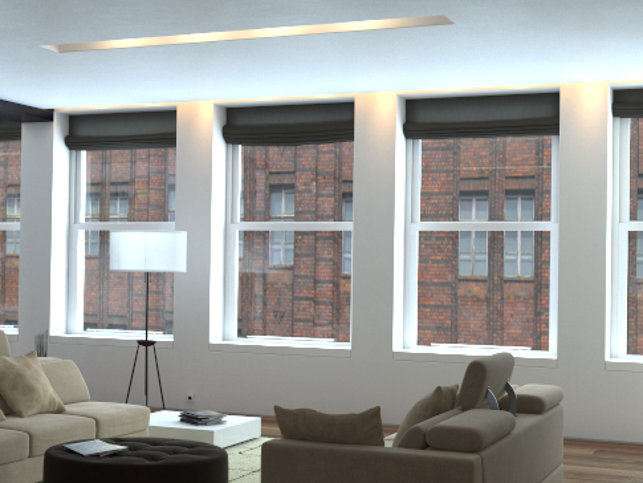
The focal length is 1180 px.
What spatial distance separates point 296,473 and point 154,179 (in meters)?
7.00

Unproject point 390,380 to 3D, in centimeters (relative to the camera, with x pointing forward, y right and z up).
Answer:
(1072, 62, -125)

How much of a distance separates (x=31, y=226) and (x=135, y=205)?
1.13m

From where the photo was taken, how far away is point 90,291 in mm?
12211

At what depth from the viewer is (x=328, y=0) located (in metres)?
7.02

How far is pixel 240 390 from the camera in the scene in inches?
442

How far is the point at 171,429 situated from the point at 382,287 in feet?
9.00

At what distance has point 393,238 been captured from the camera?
10747mm

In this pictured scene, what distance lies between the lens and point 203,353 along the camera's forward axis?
1137 centimetres

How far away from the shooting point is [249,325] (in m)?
11.6

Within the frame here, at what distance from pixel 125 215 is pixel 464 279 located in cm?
363

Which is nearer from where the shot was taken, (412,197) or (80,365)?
(412,197)

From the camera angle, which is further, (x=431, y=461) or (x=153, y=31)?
(x=153, y=31)

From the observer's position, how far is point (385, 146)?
1080cm

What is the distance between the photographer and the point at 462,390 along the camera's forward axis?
20.3 ft

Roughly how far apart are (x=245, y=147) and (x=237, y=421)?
3343 millimetres

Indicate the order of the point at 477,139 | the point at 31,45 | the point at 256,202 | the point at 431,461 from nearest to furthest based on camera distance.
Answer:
the point at 431,461
the point at 31,45
the point at 477,139
the point at 256,202

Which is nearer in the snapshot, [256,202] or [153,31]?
[153,31]

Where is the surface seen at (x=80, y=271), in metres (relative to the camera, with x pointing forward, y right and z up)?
(12.26, -2.55, -0.31)

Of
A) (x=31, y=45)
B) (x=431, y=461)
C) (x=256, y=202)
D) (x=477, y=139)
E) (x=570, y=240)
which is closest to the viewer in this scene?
(x=431, y=461)

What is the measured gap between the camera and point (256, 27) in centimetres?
779

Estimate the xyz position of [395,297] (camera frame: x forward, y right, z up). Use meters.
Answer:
(10.79, 0.67, -0.51)

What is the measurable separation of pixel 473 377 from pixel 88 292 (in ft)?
22.5
